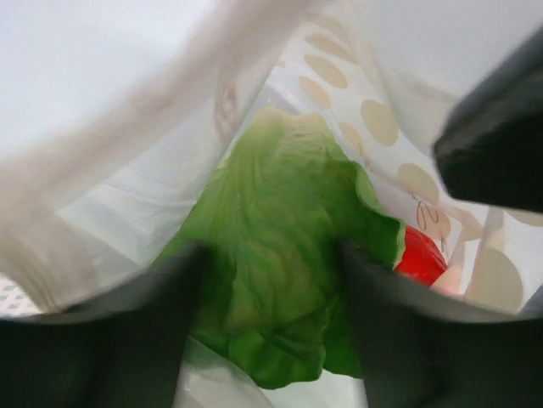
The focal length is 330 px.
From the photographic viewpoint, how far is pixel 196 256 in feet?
0.417

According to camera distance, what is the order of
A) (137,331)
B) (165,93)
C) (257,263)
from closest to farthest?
1. (137,331)
2. (257,263)
3. (165,93)

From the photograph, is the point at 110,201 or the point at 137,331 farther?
the point at 110,201

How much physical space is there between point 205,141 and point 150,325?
0.700 ft

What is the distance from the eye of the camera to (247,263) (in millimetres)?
128

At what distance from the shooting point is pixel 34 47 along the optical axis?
1.003 feet

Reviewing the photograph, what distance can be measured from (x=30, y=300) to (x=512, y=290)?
372mm

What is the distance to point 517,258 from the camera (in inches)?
9.54

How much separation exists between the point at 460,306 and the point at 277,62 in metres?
0.241

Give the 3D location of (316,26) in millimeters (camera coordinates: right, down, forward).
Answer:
(33, -137, 261)

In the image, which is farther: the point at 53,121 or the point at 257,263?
the point at 53,121

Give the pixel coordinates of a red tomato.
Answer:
(420,255)

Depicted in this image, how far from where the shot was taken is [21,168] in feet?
0.999

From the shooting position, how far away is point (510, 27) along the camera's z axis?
0.802 feet

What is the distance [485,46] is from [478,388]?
0.894 feet

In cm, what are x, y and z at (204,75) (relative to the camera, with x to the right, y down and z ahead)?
(-5.8, -10.6, 27.9)

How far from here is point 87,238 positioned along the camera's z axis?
0.293m

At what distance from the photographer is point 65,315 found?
67mm
